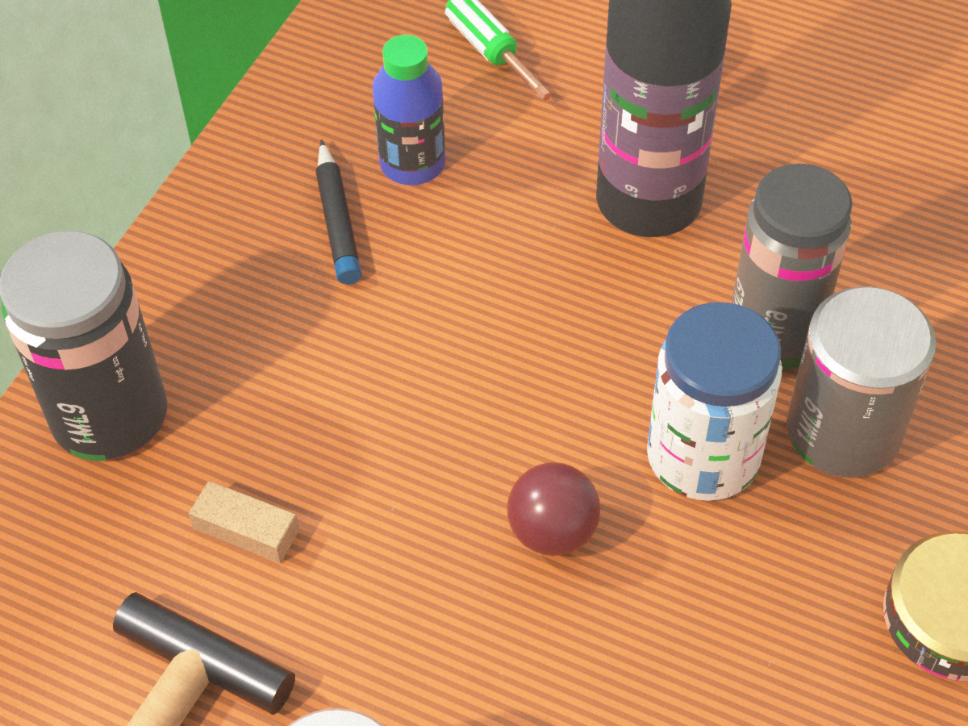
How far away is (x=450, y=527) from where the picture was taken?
41.17 inches

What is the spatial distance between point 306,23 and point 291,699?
0.559 m

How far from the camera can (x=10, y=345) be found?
5.838 ft

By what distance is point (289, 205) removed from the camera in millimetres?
1196

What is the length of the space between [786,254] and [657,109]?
5.33 inches

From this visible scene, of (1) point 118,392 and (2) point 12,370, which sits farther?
(2) point 12,370

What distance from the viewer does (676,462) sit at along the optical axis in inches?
40.38

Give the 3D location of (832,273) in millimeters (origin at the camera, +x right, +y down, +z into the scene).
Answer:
(214, -55, 1031)

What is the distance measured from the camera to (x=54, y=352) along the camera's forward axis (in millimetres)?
971

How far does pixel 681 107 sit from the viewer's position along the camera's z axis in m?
1.070

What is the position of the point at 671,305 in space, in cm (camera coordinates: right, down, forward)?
(12.7, -3.9, 114.2)

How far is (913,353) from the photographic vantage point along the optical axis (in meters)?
0.983

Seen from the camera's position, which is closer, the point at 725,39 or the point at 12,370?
the point at 725,39

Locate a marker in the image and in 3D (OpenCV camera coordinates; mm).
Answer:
(337, 219), at (-102, -100, 1166)

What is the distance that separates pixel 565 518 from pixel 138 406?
276mm

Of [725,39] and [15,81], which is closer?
[725,39]

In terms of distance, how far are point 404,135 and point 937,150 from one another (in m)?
0.388

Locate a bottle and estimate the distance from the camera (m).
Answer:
(409, 113), 1.144 m

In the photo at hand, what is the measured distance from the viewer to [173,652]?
977 mm
